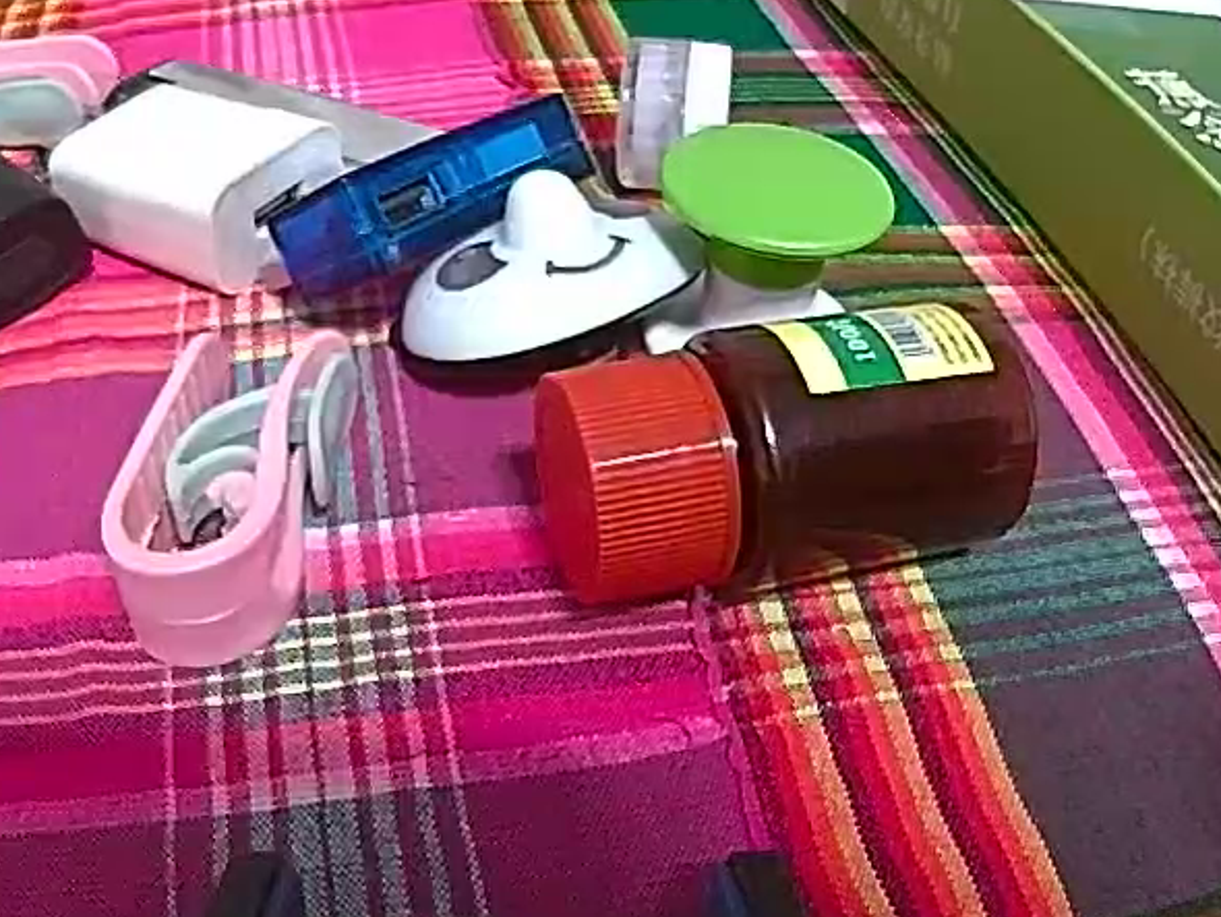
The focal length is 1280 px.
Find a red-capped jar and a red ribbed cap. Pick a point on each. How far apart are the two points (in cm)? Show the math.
Red-capped jar: pixel (884, 433), depth: about 13.8 cm
Red ribbed cap: pixel (630, 441), depth: about 13.6 cm
Gap across the image: about 2.9 cm
Depth gap = 13.8 - 13.6 = 0.2 cm
Total distance = sqrt(gap across the image^2 + depth gap^2) = sqrt(2.9^2 + 0.2^2) = 2.9 cm
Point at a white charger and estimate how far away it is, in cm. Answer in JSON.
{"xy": [170, 181], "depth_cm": 19.2}
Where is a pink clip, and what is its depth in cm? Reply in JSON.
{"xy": [216, 460], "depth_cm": 15.2}
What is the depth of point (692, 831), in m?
0.134
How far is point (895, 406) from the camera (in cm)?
13.8
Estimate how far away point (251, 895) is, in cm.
11.0
